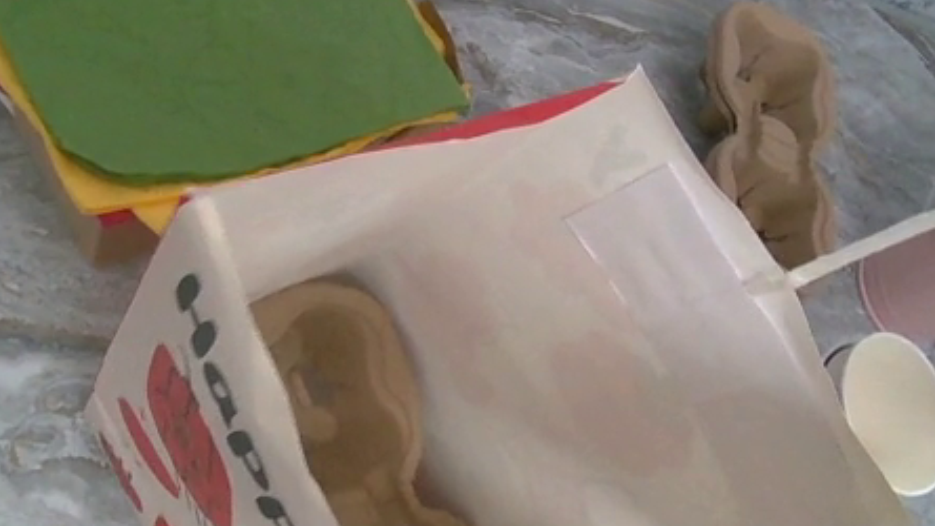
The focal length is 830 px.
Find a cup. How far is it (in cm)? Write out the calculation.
Pixel: (889, 383)
Endpoints: (868, 337), (931, 489)
Span in pixels = √((931 − 868)² + (489 − 337)²) = 165 px
Physical span ≈ 8.7 cm
Distance = focal length × physical span ÷ span in pixels = 830 × 8.7 ÷ 165 = 43.8 cm
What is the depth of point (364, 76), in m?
0.407
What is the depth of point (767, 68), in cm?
60.9
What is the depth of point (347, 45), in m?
0.410
